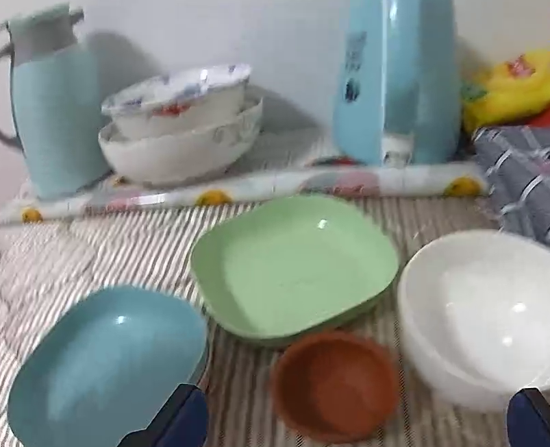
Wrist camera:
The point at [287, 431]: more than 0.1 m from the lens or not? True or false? true
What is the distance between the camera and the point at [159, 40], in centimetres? 53.1 cm
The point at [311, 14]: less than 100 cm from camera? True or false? true
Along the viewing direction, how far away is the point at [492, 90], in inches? 16.9 in
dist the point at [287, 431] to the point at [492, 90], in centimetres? 42.4 cm
